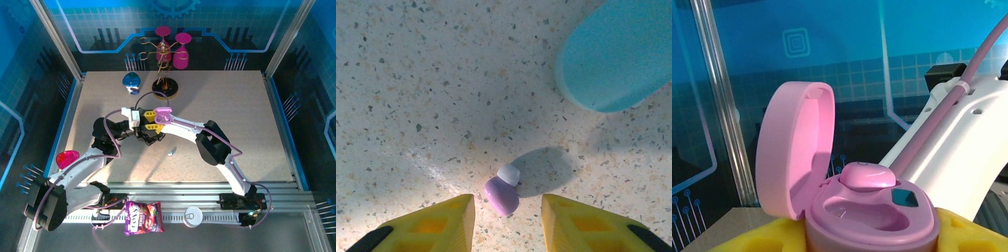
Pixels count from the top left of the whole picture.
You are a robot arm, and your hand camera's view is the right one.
depth of the pink charging case at column 855, row 233
Options: 14 mm | 64 mm | 7 mm | 30 mm
64 mm
how long is the thing, the pink earbud at column 867, row 176
Options: 37 mm | 19 mm
19 mm
Could you estimate how far the pink earbud at column 867, row 176 is from the camera?
Options: 86 mm | 60 mm
86 mm
